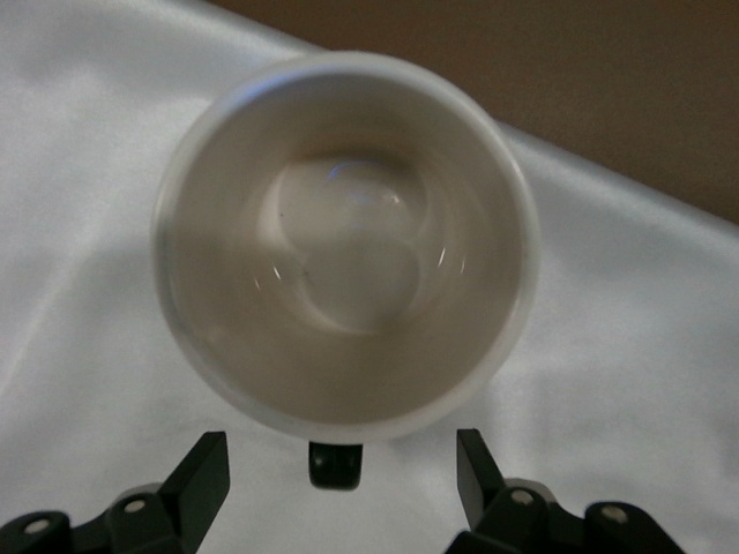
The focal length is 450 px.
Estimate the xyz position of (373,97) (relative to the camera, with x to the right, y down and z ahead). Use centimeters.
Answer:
(0.0, -7.1, 17.4)

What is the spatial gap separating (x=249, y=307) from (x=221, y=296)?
15 mm

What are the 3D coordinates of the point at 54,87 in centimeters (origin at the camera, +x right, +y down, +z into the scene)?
(-13.4, -8.1, 18.6)

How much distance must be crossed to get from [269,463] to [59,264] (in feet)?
0.431

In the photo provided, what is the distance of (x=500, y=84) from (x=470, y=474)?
15.3 cm

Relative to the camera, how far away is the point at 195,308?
151 millimetres

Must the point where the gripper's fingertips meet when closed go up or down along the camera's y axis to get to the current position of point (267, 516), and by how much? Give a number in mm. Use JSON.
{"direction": "down", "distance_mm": 56}

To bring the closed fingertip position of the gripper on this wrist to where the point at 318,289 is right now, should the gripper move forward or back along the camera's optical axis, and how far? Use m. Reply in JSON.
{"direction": "forward", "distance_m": 0.034}

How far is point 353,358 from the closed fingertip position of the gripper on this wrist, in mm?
35

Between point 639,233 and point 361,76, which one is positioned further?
point 639,233

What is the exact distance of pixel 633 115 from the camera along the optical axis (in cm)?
19.0

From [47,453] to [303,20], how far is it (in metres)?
0.230

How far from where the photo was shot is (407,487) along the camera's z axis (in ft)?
0.700

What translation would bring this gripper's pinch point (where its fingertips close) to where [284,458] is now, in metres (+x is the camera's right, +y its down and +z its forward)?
(-0.031, 0.026, 0.048)

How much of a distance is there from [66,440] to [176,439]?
0.172 feet

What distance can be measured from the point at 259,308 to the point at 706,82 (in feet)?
0.691

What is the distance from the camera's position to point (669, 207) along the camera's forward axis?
7.65 inches

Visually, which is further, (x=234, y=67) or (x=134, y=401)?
(x=134, y=401)

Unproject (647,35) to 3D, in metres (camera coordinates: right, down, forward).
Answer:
(0.115, -0.102, 0.185)

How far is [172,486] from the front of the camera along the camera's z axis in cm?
11.7

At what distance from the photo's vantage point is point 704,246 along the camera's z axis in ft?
0.643

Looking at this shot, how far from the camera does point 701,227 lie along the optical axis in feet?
0.641

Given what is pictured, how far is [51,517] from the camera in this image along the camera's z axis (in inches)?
4.01

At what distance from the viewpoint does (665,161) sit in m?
0.193
